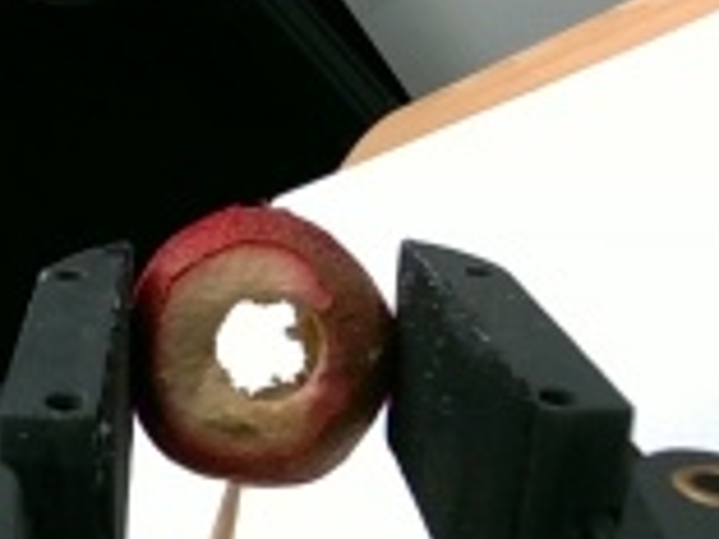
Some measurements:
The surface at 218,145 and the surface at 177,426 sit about 158 centimetres from each other.
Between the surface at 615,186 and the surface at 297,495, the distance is 15 centimetres.
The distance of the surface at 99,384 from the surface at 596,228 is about 29 centimetres.
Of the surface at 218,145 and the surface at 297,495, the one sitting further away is the surface at 218,145.
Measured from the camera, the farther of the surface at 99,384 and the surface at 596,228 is the surface at 596,228.
